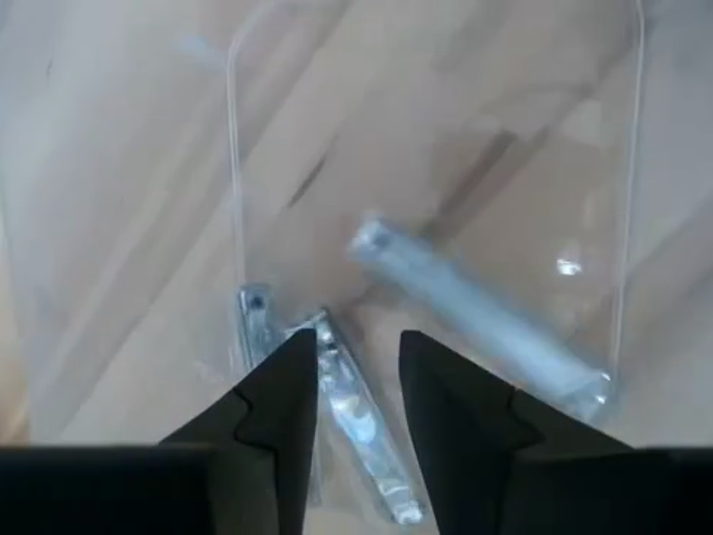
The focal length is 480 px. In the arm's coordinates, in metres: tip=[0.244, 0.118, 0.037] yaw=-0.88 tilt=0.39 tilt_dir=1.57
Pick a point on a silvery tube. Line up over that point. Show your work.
Silvery tube: at (477, 321)
Where the gripper would land: (394, 316)
Offset right in the image ≈ 0.026 m
Offset up in the image ≈ 0.000 m
Image right, in the arm's axes = (cos(yaw), sin(yaw)) = (cos(-0.88), sin(-0.88)) = (0.637, -0.771)
Image up, in the arm's axes = (-sin(yaw), cos(yaw)) = (0.771, 0.637)
Move = offset right × image right + offset up × image up = 0.026 × (0.637, -0.771) + 0.000 × (0.771, 0.637) = (0.017, -0.020) m
New position = tip + move = (0.244, 0.118) + (0.017, -0.020) = (0.261, 0.098) m
Length of the move = √(0.017² + (-0.020)²) = 0.026 m
Lined up before the move (within 0.02 m)? 0.026 ≥ 0.02, so no
